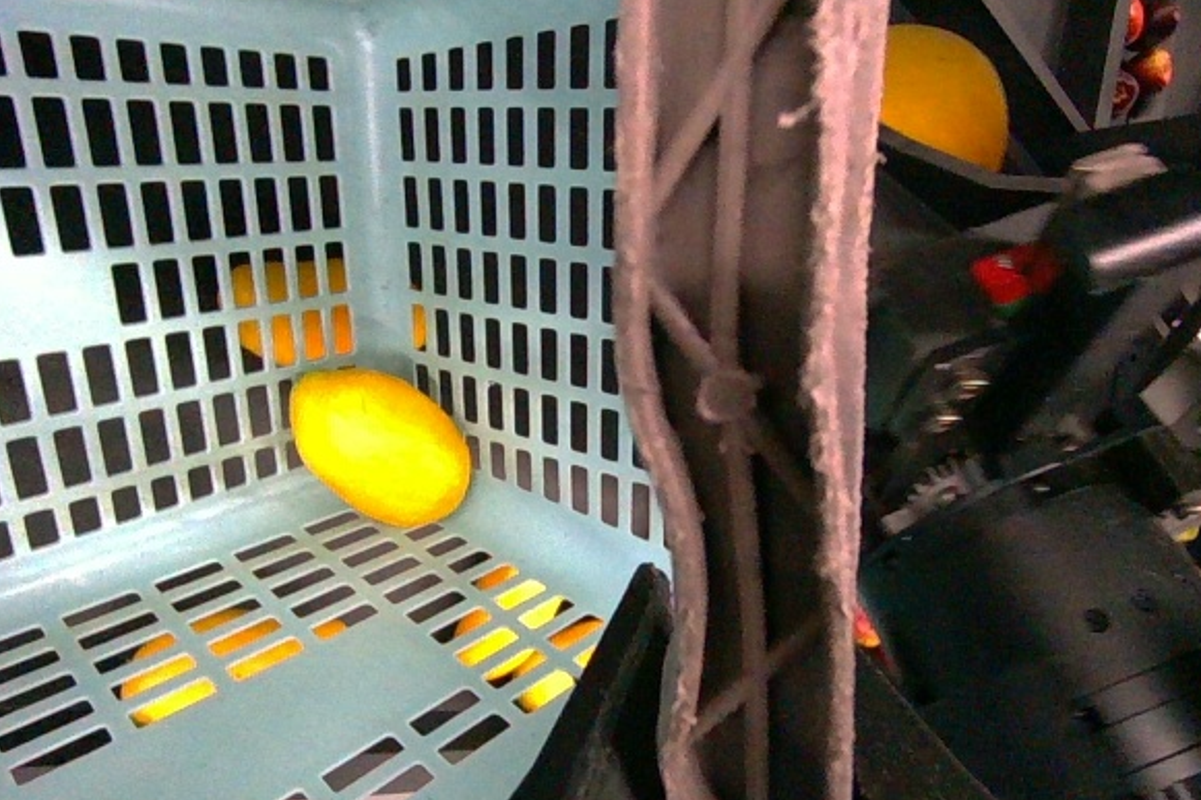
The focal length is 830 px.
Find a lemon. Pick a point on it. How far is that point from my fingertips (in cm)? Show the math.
Where the fingertips would meet: pixel (707, 587), depth ≈ 10.2 cm
Lemon: pixel (379, 445), depth ≈ 31.6 cm
Ahead = object depth - fingertip depth = 31.6 - 10.2 = 21.4 cm
Right of the fingertips ≈ -10.7 cm
Down from the fingertips ≈ -0.9 cm
Straight-line distance = √(ahead² + right² + down²) = √(21.4² + (-10.7)² + (-0.9)²) = 23.9 cm
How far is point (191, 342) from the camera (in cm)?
30.1
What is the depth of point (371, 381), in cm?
32.4
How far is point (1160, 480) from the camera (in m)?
0.141
